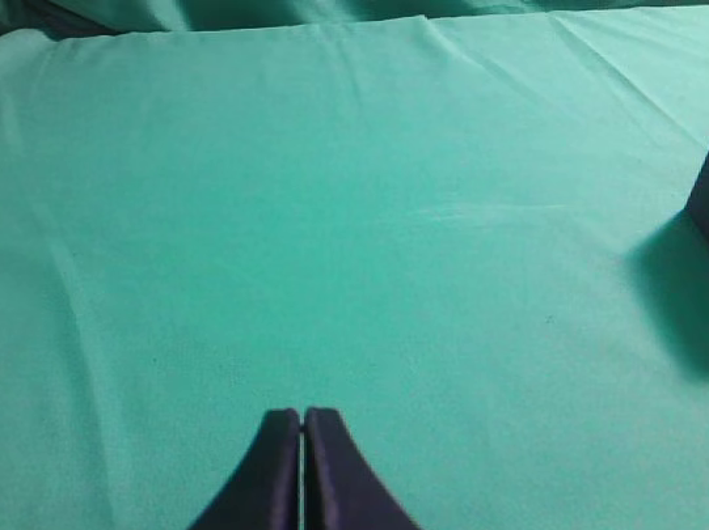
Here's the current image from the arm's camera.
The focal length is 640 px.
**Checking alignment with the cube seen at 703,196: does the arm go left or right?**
Right

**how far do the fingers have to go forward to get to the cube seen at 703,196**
0.256 meters

